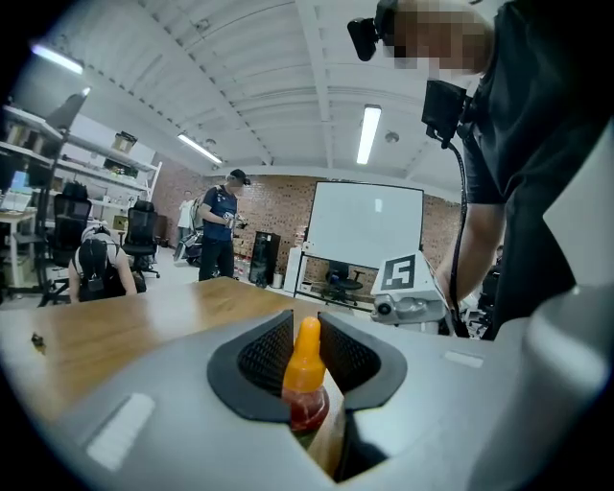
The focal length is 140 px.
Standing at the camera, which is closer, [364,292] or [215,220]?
[215,220]

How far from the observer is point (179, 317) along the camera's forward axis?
26.1cm

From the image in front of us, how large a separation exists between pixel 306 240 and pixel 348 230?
0.483m

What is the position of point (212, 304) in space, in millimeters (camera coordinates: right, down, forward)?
(-285, 185, 375)

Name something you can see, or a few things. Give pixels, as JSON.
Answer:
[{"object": "bottle", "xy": [305, 383]}]

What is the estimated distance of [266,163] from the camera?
327.8 centimetres

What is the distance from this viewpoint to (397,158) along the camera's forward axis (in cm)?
244.0

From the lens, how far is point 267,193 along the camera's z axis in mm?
3310

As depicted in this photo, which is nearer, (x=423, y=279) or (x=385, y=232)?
(x=423, y=279)

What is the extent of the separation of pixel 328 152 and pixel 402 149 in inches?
56.27

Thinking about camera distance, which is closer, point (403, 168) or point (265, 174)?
point (403, 168)

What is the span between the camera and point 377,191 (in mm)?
1440

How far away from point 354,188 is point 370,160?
1920mm

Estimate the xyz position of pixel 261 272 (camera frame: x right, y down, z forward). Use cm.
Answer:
(-89.0, 58.0, 275.0)

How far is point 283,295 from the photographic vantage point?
1.861ft

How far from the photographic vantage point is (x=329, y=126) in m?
1.869

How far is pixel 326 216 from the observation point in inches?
63.18

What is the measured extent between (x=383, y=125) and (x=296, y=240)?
100.98 inches
